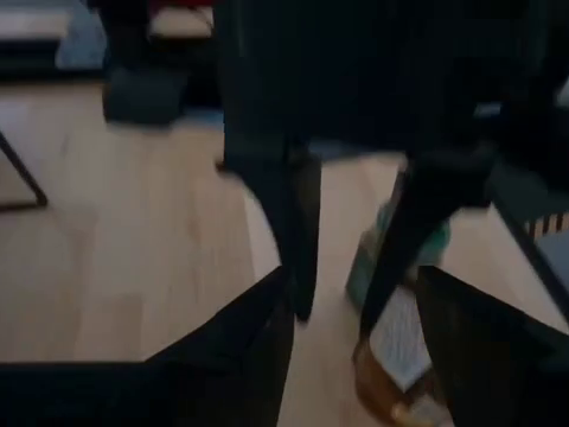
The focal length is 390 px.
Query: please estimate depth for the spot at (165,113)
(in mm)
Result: 136 millimeters
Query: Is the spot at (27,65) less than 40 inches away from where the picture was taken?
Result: yes
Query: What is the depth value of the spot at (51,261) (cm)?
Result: 32.5 centimeters
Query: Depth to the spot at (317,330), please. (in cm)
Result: 28.9 centimeters
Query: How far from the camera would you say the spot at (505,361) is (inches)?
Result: 2.4 inches
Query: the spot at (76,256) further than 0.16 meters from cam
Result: yes
